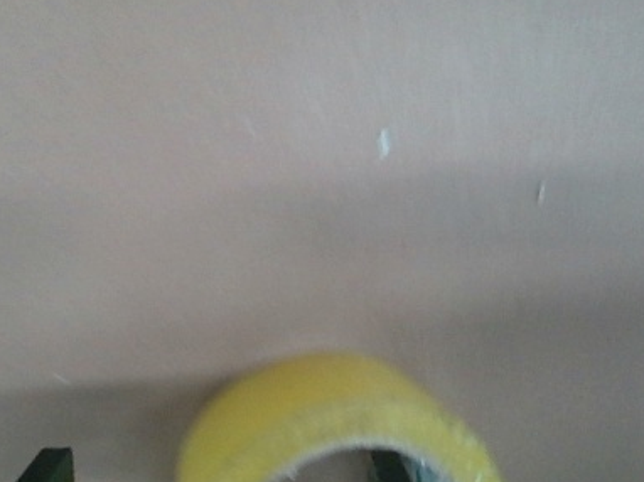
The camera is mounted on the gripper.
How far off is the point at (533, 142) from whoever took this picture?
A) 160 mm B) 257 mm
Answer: B
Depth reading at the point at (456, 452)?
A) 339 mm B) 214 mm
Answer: B
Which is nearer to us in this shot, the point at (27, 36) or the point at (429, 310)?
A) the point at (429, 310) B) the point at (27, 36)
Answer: B
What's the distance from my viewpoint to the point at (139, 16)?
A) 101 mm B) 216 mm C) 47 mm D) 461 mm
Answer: B
